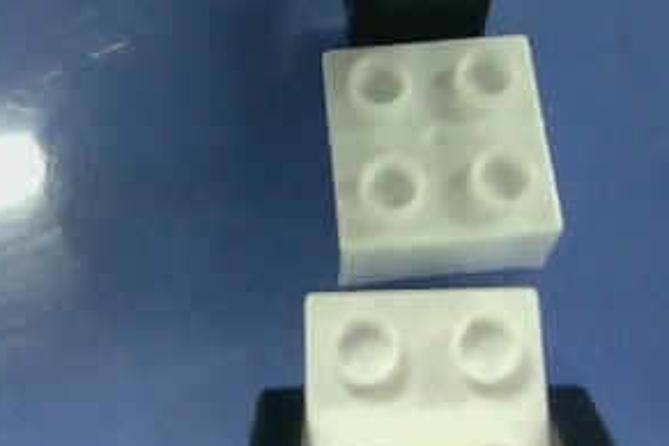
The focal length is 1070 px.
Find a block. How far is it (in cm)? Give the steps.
Pixel: (426, 380)
Opposite edges: (306, 420), (545, 414)
Span in the image = √((545 - 306)² + (420 - 414)²) = 239 px
Real span ≈ 3.1 cm
Depth = focal length · real span / span in the image = 1070 · 3.1 / 239 = 13.9 cm
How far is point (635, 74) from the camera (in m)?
0.182
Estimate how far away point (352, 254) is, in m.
0.148
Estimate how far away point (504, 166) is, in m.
0.152
